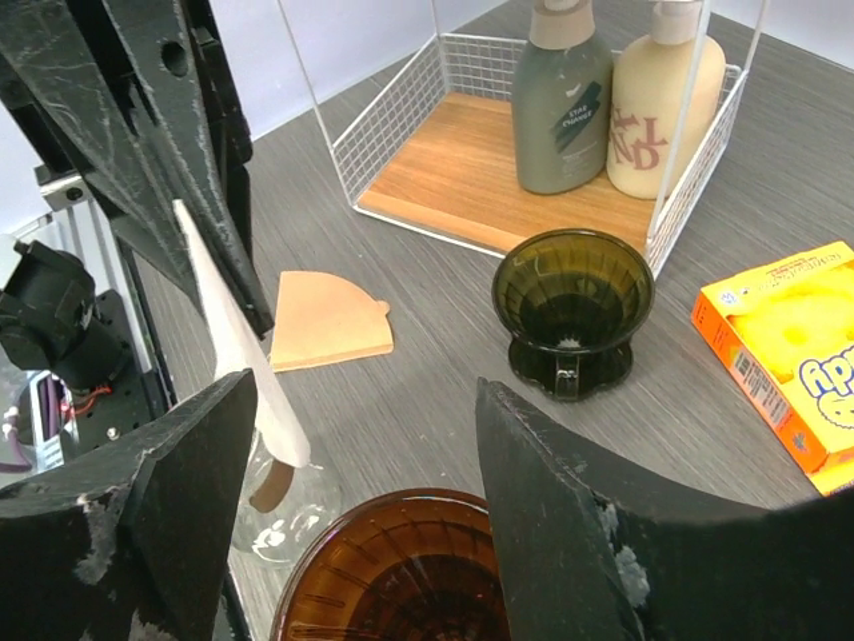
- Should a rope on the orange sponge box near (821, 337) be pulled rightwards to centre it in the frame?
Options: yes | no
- no
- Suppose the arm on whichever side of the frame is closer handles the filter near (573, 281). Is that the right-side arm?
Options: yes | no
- yes
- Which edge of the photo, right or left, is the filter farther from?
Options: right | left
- left
